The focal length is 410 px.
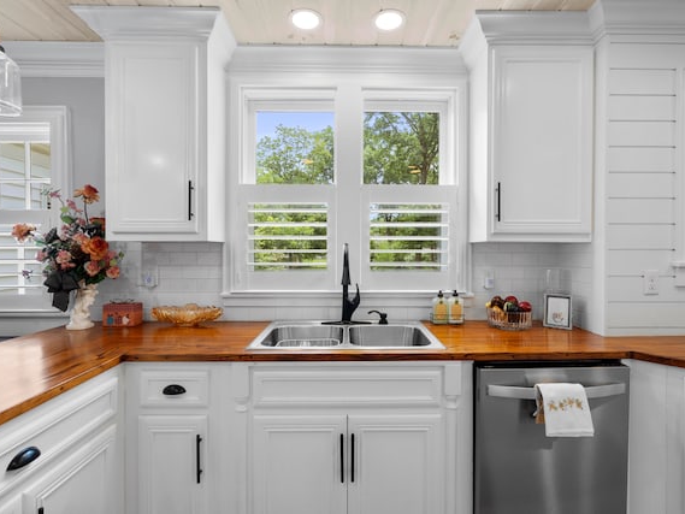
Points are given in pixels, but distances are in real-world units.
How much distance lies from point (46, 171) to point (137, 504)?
1.89 m

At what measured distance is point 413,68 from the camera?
7.74 ft

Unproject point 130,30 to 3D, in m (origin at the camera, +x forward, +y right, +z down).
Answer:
(2.03, -1.03, -1.10)

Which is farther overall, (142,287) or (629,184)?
(142,287)

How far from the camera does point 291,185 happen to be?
2.42m

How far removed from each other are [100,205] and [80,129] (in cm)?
45

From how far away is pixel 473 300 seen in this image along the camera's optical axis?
7.94ft

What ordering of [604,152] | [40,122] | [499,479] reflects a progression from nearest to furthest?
[499,479]
[604,152]
[40,122]

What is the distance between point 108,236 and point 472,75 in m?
2.13

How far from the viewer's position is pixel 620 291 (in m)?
2.00

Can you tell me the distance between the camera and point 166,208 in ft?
6.80

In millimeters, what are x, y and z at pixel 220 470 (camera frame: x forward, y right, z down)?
(1735, -507, 890)

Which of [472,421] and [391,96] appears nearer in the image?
[472,421]

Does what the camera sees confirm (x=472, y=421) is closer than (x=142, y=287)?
Yes

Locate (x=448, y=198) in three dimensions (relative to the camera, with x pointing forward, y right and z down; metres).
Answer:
(2.41, 0.62, -0.35)

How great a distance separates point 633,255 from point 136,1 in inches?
106

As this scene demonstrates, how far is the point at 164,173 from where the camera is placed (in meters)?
2.07

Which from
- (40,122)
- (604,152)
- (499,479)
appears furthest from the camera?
(40,122)

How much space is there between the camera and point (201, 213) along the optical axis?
6.88 ft

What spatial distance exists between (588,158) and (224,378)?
2.02 m

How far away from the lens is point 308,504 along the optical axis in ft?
5.67

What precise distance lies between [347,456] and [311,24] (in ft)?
6.74

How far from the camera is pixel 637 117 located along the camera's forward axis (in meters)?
1.98
